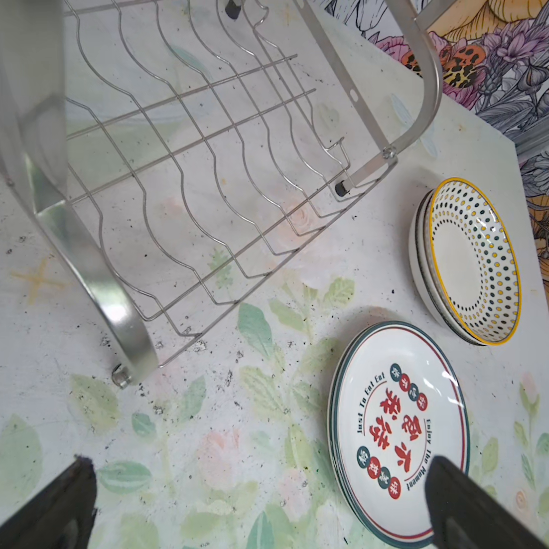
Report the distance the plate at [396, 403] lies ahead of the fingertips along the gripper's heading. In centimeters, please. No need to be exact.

Roughly 21 centimeters.

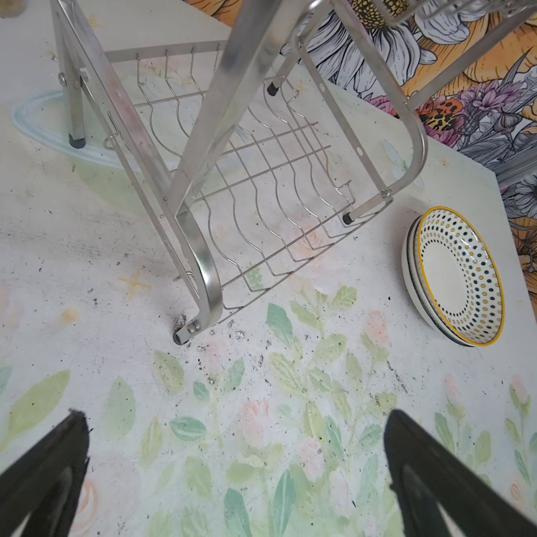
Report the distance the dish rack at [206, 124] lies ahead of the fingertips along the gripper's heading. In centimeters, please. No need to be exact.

Roughly 7 centimeters.

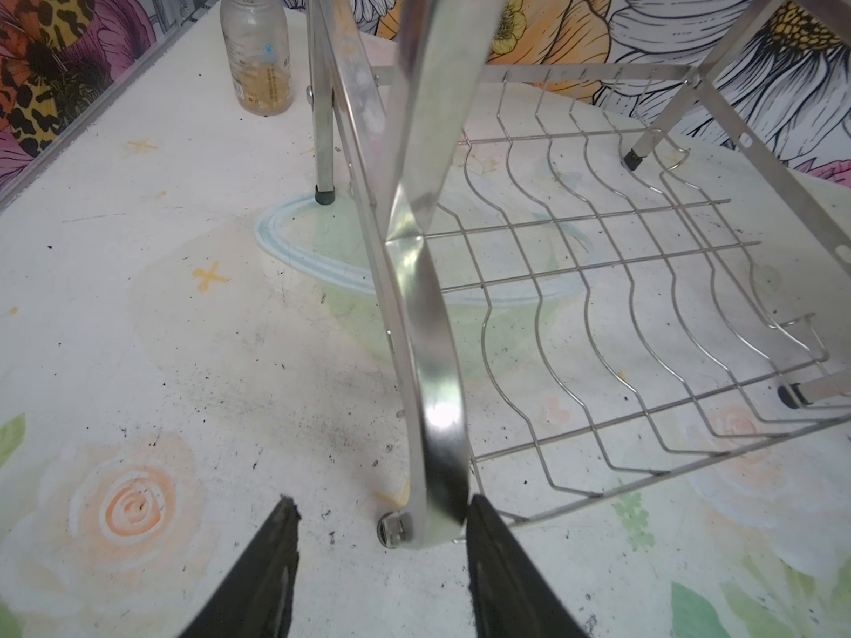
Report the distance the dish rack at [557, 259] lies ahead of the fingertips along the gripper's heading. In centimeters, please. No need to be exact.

Roughly 22 centimeters.

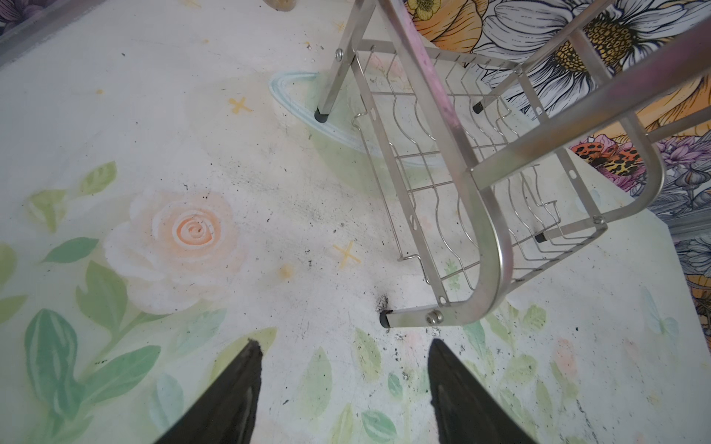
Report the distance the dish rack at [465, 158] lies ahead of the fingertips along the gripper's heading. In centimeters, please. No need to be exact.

Roughly 7 centimeters.

